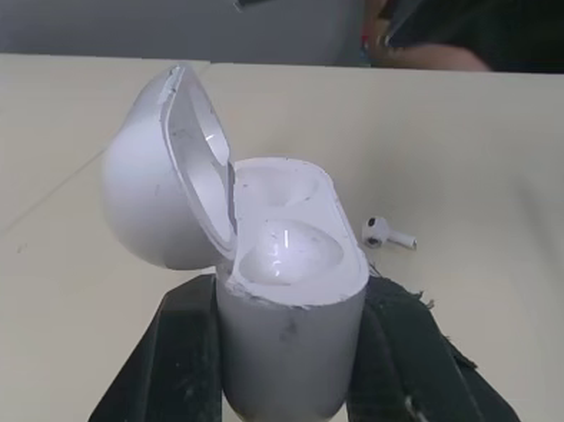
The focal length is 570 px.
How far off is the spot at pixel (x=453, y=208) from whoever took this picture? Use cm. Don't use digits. thirty-four centimetres
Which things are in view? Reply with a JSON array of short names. ["earbud case", "earbud", "gripper", "table"]
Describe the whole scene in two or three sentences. A dark gripper holds an open white case with two hollow slots and a hinged lid above a pale, cream-coloured surface. A single white earbud lies on the surface to the right of the case. The background at the top is grey on the left and dark on the right.
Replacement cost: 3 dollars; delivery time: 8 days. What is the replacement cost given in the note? The replacement cost is 3 dollars.
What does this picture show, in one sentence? A robot or hand-held gripper is holding an open white earbud case over a pale table with one earbud lying on it.
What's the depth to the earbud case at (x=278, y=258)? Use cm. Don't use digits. eight centimetres
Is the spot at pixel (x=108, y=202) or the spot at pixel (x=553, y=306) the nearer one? the spot at pixel (x=108, y=202)
